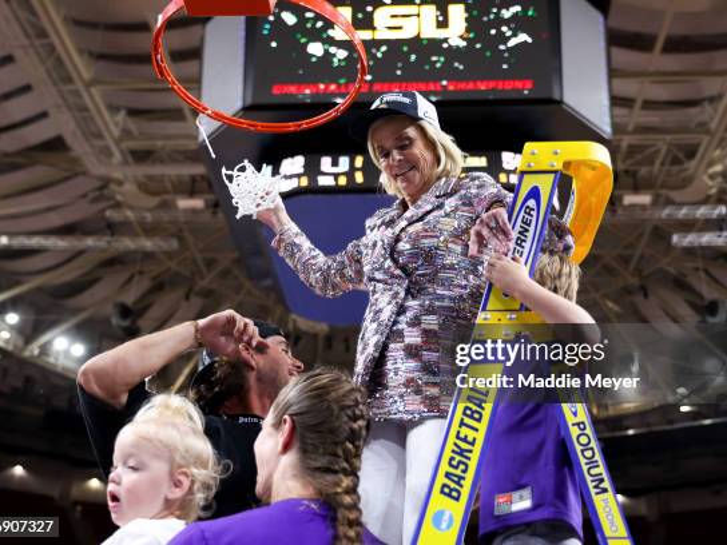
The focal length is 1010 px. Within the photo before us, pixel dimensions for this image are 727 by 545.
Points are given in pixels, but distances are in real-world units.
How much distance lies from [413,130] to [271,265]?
3595 millimetres

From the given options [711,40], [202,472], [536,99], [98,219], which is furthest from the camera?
[98,219]

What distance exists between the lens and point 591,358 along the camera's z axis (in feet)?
6.84

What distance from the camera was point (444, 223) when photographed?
7.84 ft

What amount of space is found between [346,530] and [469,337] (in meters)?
0.80

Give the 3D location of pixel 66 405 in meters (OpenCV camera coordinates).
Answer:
(-3.69, 1.65, 12.58)

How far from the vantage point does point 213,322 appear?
2.38m

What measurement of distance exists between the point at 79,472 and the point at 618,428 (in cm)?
784

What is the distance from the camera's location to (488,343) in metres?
2.09

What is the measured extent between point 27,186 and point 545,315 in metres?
9.74

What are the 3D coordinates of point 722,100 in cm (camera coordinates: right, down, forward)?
(320, -153, 902)

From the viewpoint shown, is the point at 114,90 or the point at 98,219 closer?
the point at 114,90

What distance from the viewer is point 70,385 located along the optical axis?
13.5 meters

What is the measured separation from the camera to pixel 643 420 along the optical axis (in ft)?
49.1

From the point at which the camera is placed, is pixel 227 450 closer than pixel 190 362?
Yes

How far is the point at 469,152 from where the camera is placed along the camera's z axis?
5163 mm

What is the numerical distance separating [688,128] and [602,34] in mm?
4890

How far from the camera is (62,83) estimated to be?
9148 millimetres

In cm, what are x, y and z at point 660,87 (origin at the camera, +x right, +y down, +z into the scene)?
(282, -176, 962)

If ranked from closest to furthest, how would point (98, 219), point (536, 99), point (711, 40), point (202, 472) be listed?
1. point (202, 472)
2. point (536, 99)
3. point (711, 40)
4. point (98, 219)

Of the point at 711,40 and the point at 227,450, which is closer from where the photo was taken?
the point at 227,450

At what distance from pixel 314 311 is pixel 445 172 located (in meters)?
3.91

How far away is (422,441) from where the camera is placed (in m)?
2.17
